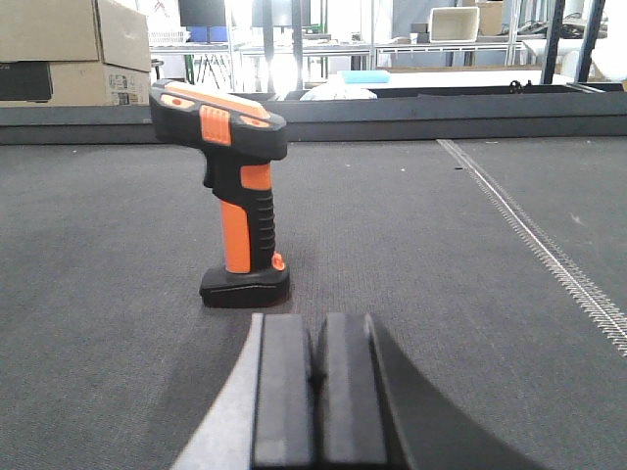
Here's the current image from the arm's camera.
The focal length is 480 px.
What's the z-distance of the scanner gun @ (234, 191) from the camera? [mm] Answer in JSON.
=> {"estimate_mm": 374}
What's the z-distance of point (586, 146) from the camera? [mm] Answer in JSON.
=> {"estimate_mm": 879}
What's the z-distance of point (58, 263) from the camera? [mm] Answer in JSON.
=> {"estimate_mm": 504}
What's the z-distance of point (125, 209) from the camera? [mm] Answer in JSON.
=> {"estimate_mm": 653}
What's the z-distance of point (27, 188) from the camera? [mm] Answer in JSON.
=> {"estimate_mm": 752}
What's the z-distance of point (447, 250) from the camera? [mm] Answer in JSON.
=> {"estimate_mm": 504}
